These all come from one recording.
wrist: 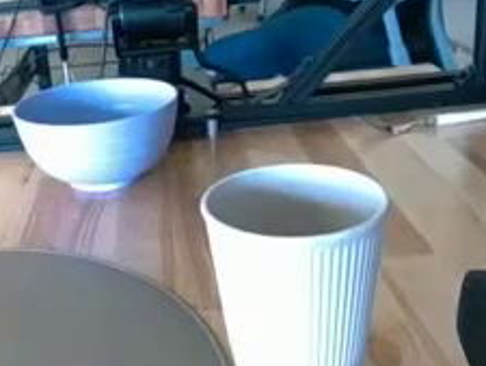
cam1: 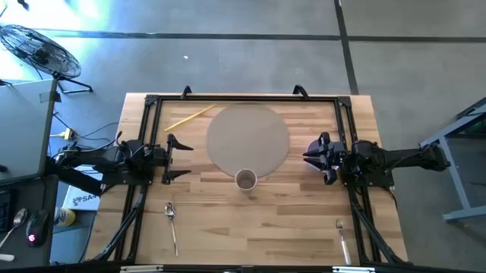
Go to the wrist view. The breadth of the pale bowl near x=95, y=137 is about 14 cm.
